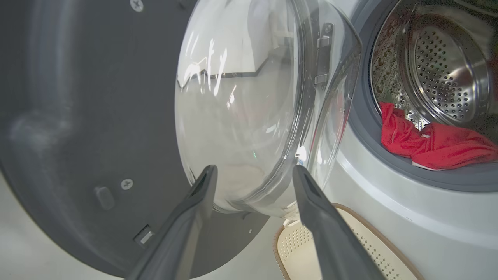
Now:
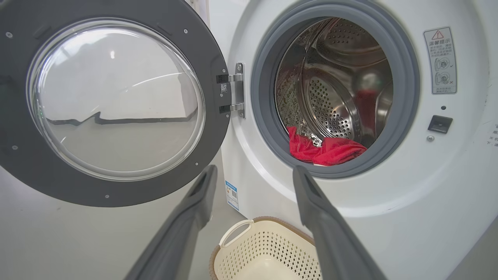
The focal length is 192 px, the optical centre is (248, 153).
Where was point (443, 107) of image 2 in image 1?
out of view
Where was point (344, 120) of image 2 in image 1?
[464, 92]
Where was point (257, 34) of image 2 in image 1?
out of view
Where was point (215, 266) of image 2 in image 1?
[278, 243]
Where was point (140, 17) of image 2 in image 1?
out of view
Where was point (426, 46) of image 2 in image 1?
out of view
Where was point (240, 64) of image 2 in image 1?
[329, 25]
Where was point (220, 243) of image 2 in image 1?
[284, 223]
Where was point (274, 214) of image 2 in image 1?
[347, 204]
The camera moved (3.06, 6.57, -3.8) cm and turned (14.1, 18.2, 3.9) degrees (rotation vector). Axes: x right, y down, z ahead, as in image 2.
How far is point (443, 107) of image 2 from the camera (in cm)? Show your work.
Match in image 1: out of view, so can't triangulate
Estimated depth: about 23.5 cm
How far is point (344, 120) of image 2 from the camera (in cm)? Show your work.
Match in image 1: (464, 92)
Lens distortion: too large to triangulate
Estimated depth: about 68.1 cm
